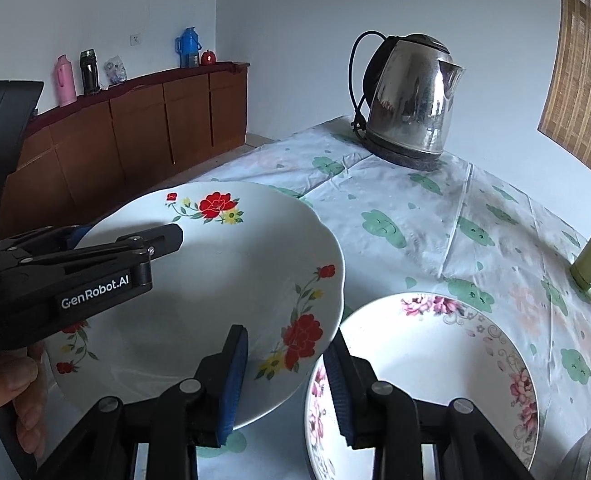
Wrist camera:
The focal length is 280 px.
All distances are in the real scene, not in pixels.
**Question:** What's the length of the vector from point <166, 358> to point <255, 44>?
**Answer:** 7.8 feet

**Question:** does the camera sit more than 15 feet from point <235, 82>
Yes or no?
**Answer:** no

**Question:** How far away does point <166, 358> sit from the point where this was shot?
**Answer:** 0.4 feet

**Question:** Could you work out the distance between point <289, 133> and point <134, 103>?
**Answer:** 4.0 feet

**Question:** Which is nearest the camera out of point <134, 103> and point <196, 122>?
**Answer:** point <134, 103>

**Question:** Estimate the real-world distance between point <196, 122> and point <456, 230>.
**Answer:** 6.6 feet

